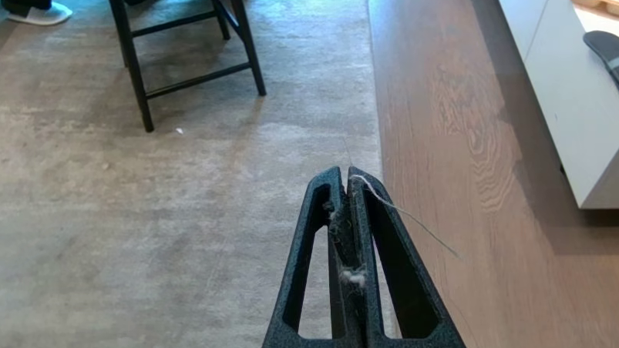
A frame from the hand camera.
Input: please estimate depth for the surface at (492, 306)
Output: About 121 cm.
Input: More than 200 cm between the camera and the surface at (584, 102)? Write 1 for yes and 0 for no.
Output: 0
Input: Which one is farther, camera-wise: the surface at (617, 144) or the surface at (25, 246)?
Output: The surface at (25, 246).
